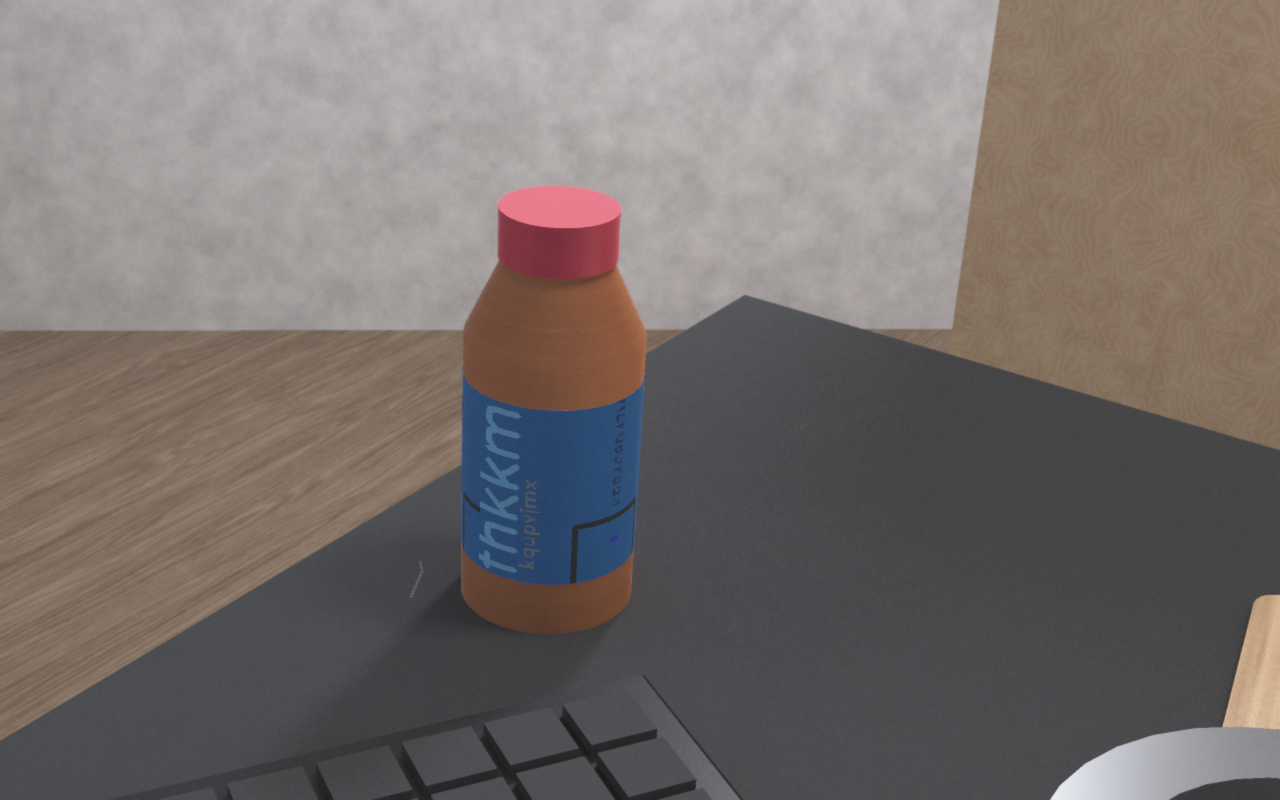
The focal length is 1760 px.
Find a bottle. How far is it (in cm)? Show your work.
Position in the image: (551, 418)
Endpoints: (548, 633), (558, 186)
Size in pixels = √((558 − 548)² + (633 − 186)²) = 447 px
True size ≈ 11.5 cm
Depth = focal length × true size / size in pixels = 1760 × 11.5 / 447 = 45.3 cm
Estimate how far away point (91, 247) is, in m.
2.656
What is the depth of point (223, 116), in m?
2.593
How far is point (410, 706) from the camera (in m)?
0.425
